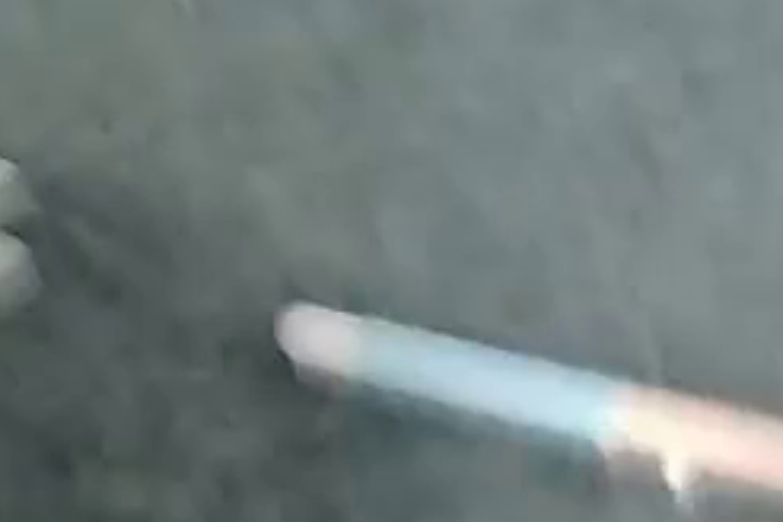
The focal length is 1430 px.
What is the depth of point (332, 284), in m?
0.28
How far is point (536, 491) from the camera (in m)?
0.26
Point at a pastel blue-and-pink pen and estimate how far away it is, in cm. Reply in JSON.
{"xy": [682, 437], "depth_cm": 26.2}
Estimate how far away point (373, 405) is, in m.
0.27
